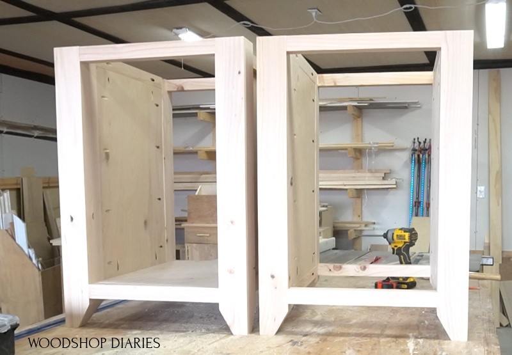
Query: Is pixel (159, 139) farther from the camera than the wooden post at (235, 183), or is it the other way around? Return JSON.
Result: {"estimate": "pixel (159, 139)"}
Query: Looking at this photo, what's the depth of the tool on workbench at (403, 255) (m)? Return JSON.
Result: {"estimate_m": 2.908}
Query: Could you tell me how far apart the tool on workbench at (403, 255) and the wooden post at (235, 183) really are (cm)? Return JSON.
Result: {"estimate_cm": 107.3}
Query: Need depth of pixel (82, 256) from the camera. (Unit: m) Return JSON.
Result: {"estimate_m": 2.158}
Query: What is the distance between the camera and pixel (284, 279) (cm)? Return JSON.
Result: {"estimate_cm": 206.6}
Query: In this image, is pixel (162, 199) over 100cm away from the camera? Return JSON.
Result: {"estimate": true}
